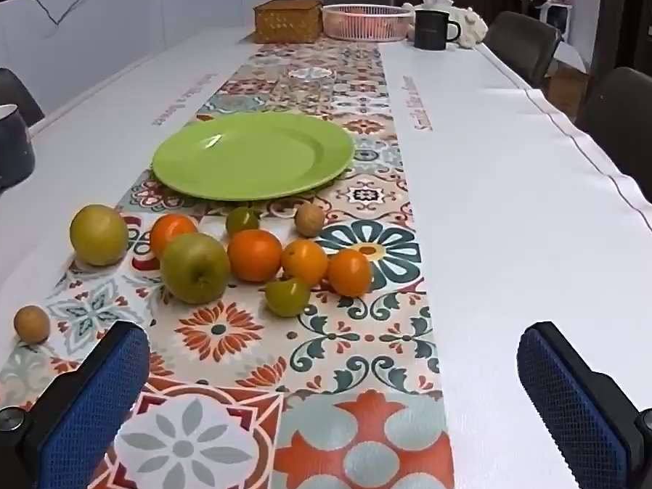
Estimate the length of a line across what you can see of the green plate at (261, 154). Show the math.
Actual size ≈ 21.6 cm
Edges: (153, 157), (351, 157)
Apparent size = 351 − 153 = 198 px
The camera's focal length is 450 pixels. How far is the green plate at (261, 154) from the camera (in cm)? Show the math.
Depth = focal length × actual size ÷ apparent size = 450 × 21.6 ÷ 198 = 49.1 cm
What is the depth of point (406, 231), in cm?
38.0
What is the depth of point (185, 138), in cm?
51.0
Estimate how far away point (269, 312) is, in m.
0.295
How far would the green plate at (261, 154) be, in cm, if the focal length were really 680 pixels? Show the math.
Depth = focal length × actual size ÷ apparent size = 680 × 21.6 ÷ 198 = 74.2 cm
